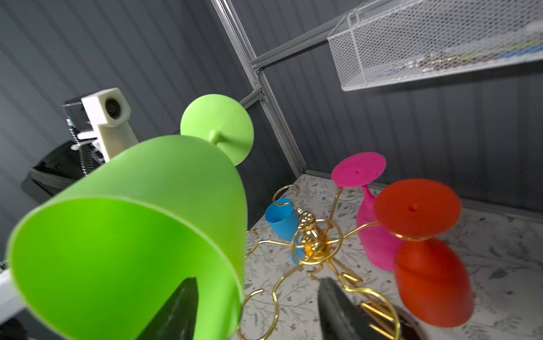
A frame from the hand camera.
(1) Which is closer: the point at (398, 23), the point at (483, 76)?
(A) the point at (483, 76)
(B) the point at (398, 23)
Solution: B
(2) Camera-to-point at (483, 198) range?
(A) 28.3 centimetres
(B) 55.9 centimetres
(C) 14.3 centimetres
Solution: B
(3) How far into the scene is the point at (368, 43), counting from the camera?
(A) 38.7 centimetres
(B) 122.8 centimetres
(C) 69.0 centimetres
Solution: A
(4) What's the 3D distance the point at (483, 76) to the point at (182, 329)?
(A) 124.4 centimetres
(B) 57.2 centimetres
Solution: B
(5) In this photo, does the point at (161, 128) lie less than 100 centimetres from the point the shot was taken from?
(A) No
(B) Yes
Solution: B
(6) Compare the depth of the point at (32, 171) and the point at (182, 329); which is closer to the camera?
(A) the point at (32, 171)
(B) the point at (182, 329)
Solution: B
